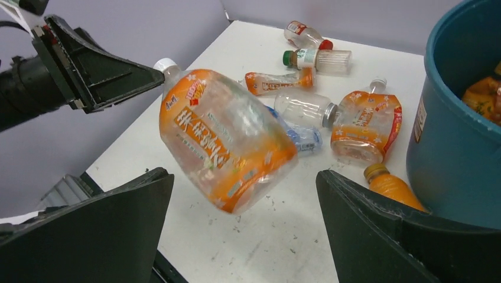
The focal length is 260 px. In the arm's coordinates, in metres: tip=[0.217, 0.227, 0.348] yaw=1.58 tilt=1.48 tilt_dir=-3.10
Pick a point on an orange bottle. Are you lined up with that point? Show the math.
Orange bottle: pixel (387, 184)
Going straight down, the gripper lands at: (308, 265)
Offset right in the picture ≈ 0.143 m
Offset up in the picture ≈ 0.105 m
Picture right, in the arm's axes = (cos(yaw), sin(yaw)) = (cos(1.58), sin(1.58)) = (-0.009, 1.000)
Picture up, in the arm's axes = (-sin(yaw), cos(yaw)) = (-1.000, -0.009)
Move = offset right * picture right + offset up * picture up = 0.143 * (-0.009, 1.000) + 0.105 * (-1.000, -0.009) = (-0.106, 0.142) m
Target = tip + move = (0.217, 0.227) + (-0.106, 0.142) = (0.111, 0.369) m
Length of the move = sqrt((-0.106)^2 + 0.142^2) = 0.177 m
Lined up (within 0.02 m)? 0.177 >= 0.02, so no
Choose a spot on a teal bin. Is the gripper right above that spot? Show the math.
Teal bin: pixel (454, 144)
Going straight down, the gripper lands at: (308, 265)
Offset right in the picture ≈ 0.177 m
Offset up in the picture ≈ 0.072 m
Picture right, in the arm's axes = (cos(yaw), sin(yaw)) = (cos(1.58), sin(1.58)) = (-0.009, 1.000)
Picture up, in the arm's axes = (-sin(yaw), cos(yaw)) = (-1.000, -0.009)
Move = offset right * picture right + offset up * picture up = 0.177 * (-0.009, 1.000) + 0.072 * (-1.000, -0.009) = (-0.074, 0.176) m
Target = tip + move = (0.217, 0.227) + (-0.074, 0.176) = (0.143, 0.403) m
Length of the move = sqrt((-0.074)^2 + 0.176^2) = 0.191 m
Lined up (within 0.02 m)? 0.191 >= 0.02, so no
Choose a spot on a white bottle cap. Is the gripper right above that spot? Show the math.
White bottle cap: pixel (166, 62)
Going straight down, the gripper lands at: (308, 265)
Offset right in the picture ≈ -0.115 m
Offset up in the picture ≈ 0.187 m
Picture right, in the arm's axes = (cos(yaw), sin(yaw)) = (cos(1.58), sin(1.58)) = (-0.009, 1.000)
Picture up, in the arm's axes = (-sin(yaw), cos(yaw)) = (-1.000, -0.009)
Move = offset right * picture right + offset up * picture up = -0.115 * (-0.009, 1.000) + 0.187 * (-1.000, -0.009) = (-0.186, -0.117) m
Target = tip + move = (0.217, 0.227) + (-0.186, -0.117) = (0.031, 0.110) m
Length of the move = sqrt((-0.186)^2 + (-0.117)^2) = 0.220 m
Lined up (within 0.02 m)? 0.220 >= 0.02, so no
